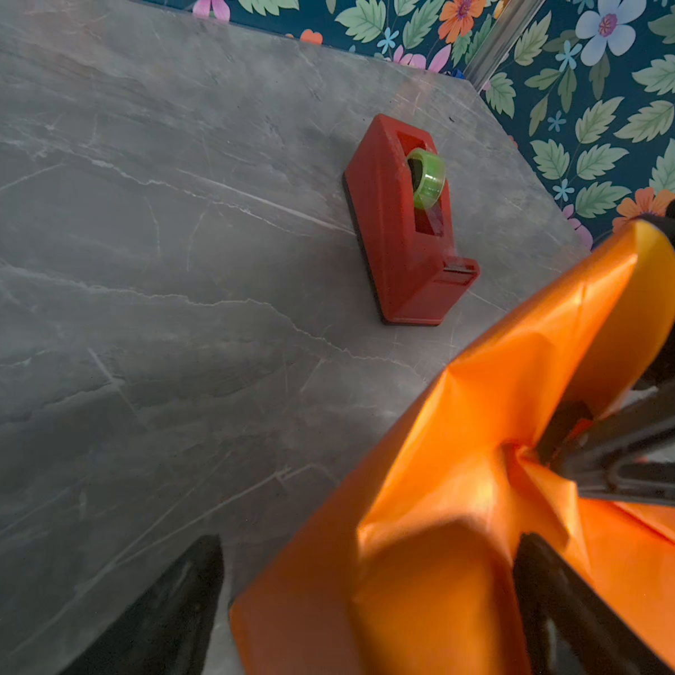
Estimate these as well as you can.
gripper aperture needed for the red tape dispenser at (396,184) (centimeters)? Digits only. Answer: 7.8
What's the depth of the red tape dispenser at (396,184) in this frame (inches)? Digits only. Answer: 11.5
